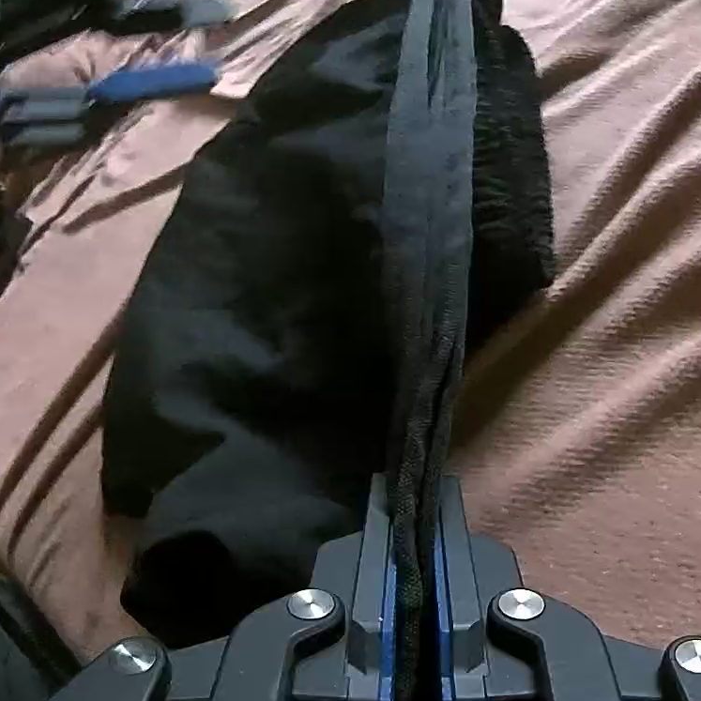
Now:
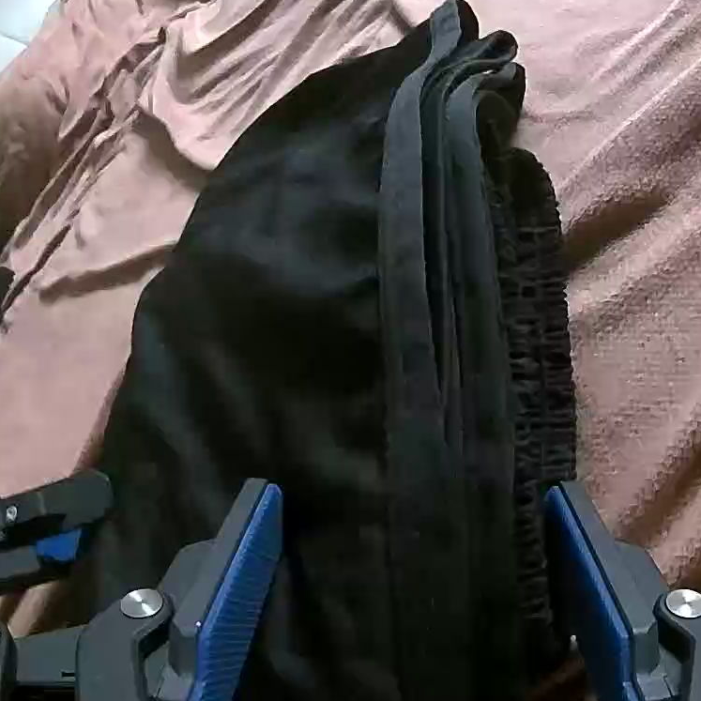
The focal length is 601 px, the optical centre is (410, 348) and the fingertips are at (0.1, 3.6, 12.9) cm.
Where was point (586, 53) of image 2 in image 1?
out of view
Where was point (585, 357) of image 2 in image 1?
[553, 139]
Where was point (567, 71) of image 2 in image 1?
[542, 4]
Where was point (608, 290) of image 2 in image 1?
[568, 104]
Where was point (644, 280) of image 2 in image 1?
[593, 94]
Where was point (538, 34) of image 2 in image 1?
out of view
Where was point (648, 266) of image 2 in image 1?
[596, 88]
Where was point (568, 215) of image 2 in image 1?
[540, 66]
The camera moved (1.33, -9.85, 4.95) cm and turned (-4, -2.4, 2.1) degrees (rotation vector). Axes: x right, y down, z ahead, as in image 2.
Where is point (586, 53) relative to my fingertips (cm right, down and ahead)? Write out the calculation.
Match in image 1: out of view, so can't triangulate
Estimated depth ≈ 20.6 cm
Right of the camera ≈ 6.8 cm
Down from the camera ≈ -11.5 cm
Offset = (right, down, depth) - fingertips = (6.8, -11.5, 20.6) - (0.1, 3.6, 12.9) = (6.7, -15.1, 7.7) cm
Between the fingers? no
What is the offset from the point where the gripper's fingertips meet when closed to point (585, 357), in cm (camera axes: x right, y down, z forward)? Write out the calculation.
Match in image 1: (553, 139)
Lens distortion: large, but it mostly cancels out here
With the camera's turn undone = (553, 139) rotated by (4, 2.4, -2.1) degrees = (575, 82)
Disparity in y = 82 - 357 = -275 px
Pixels from centre = 82 - 348 = -266 px
Depth = (focal length * move down - pixels from centre * move ahead) / disparity = (601 * (-9.85) - (-266) * 4.95) / (-275) = (-5919.85 - (-1316.7)) / (-275) = -4603.15 / (-275) = 16.7 cm
Right of the camera = (x - centre x) * depth / focal length = (585 - 410) * 16.7 / 601 = 4.9 cm
Down from the camera = (y - centre y) * depth / focal length = (357 - 348) * 16.7 / 601 = 0.3 cm
Offset = (right, down, depth) - fingertips = (4.9, 0.3, 16.7) - (0.1, 3.6, 12.9) = (4.8, -3.3, 3.8) cm
Between the fingers? no
